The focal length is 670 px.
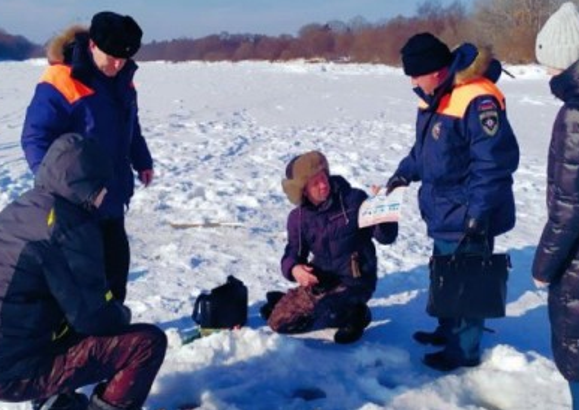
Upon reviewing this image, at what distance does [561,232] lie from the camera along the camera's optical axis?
8.36 ft

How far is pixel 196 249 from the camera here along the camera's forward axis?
5923mm

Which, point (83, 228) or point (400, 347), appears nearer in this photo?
point (83, 228)

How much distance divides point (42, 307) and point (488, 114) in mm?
2249

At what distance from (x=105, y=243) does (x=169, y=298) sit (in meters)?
1.32

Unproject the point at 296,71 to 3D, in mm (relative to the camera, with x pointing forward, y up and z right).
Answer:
(38328, 7779, 445)

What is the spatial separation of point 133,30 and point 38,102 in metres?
0.62

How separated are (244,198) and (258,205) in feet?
1.11

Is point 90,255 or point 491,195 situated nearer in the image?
point 90,255

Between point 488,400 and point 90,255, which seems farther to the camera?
point 488,400

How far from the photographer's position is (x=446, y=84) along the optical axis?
3.47m

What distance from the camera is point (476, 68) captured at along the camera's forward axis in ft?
11.2

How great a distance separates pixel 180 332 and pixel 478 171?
2.02 meters

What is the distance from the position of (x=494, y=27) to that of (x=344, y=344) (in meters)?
43.0

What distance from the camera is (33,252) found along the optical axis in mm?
2571

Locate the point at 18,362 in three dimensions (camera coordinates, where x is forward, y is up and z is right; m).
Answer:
(2.69, -0.61, -1.06)

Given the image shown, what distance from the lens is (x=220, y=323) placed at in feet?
13.4

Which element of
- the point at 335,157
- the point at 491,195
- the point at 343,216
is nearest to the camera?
the point at 491,195

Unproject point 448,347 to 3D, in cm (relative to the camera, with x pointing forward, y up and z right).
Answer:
(378, -80, 89)

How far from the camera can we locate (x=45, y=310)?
8.88ft

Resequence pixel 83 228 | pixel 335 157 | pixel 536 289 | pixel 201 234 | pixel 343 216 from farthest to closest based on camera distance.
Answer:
pixel 335 157, pixel 201 234, pixel 536 289, pixel 343 216, pixel 83 228

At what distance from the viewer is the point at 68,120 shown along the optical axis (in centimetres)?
352

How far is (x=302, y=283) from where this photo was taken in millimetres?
4156
